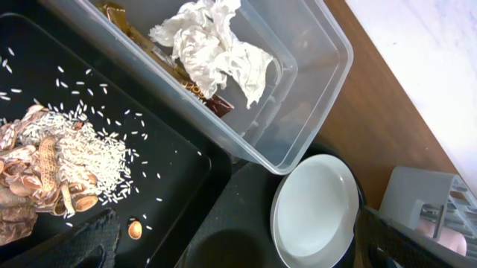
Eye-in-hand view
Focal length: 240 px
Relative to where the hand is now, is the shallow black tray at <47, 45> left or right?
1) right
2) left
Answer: 2) left
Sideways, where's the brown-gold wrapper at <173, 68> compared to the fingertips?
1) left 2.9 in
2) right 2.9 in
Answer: 1) left 2.9 in
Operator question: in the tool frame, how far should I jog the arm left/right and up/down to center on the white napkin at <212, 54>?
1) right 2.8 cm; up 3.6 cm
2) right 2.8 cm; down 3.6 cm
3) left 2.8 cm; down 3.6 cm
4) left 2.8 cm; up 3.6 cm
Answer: 4) left 2.8 cm; up 3.6 cm
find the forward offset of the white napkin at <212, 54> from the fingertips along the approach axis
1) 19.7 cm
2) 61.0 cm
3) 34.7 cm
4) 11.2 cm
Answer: 1) 19.7 cm
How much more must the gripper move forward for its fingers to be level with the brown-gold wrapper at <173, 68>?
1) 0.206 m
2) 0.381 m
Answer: 1) 0.206 m
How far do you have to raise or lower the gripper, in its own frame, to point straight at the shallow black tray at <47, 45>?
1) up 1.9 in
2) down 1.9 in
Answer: 1) up 1.9 in
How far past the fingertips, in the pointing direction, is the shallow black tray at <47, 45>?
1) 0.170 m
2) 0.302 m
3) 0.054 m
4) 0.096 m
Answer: 1) 0.170 m
